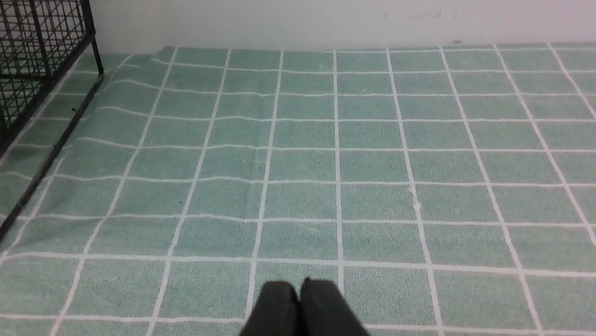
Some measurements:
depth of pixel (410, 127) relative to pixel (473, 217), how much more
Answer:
Estimated 0.083 m.
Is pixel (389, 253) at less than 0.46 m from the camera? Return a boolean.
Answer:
True
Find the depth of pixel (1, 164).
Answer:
Roughly 0.442 m.
